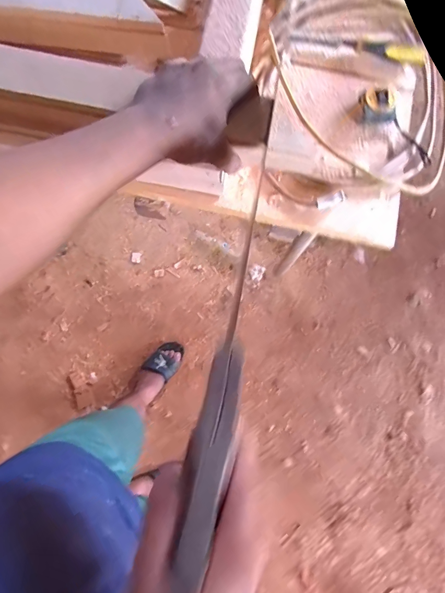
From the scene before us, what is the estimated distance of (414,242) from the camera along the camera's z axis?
1450 mm

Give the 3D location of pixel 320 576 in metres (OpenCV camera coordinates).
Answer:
(0.362, 1.028, 1.228)

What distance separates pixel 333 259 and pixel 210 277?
0.54 m

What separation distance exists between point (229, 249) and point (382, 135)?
86.7cm

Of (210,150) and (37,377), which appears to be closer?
(210,150)

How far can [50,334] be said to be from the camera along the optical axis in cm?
133.9

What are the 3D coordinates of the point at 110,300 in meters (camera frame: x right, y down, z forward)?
(-0.465, 0.016, 1.393)

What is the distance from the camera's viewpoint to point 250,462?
1.28 metres

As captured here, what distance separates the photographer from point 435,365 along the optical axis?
1.39 m

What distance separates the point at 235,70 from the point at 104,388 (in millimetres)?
1226

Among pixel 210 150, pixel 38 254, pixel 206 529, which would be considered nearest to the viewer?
pixel 206 529

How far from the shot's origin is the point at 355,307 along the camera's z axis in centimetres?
142.9

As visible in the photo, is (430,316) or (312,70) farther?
(430,316)

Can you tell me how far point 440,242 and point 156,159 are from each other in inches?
59.26

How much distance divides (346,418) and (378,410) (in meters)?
0.14

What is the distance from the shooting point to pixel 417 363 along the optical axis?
1.39m

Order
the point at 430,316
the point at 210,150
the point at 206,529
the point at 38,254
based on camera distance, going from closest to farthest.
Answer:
the point at 206,529 < the point at 38,254 < the point at 210,150 < the point at 430,316

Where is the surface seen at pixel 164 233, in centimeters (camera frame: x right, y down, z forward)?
(-25.1, -27.6, 145.6)

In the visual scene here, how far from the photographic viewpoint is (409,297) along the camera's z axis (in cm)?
141.7

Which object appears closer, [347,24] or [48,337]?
[347,24]

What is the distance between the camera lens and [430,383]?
1.37 metres

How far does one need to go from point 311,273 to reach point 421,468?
873mm

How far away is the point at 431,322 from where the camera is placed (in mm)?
1415
